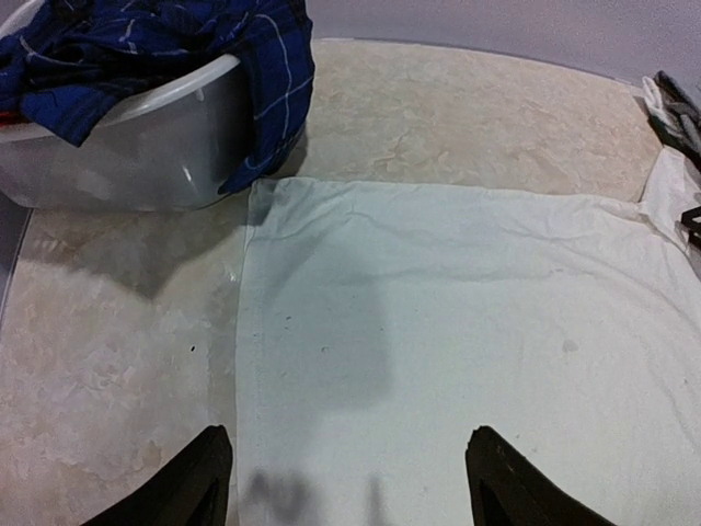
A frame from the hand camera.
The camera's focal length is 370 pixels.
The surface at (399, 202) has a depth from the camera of 32.3 centimetres.
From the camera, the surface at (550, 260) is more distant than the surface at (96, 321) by 5.1 centimetres.
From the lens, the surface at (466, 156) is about 35.5 centimetres away.
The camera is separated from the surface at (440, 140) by 36.2 centimetres.
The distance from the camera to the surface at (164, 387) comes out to 23.9 centimetres.
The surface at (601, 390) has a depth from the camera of 25.4 centimetres.
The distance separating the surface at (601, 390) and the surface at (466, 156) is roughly 25.8 centimetres.
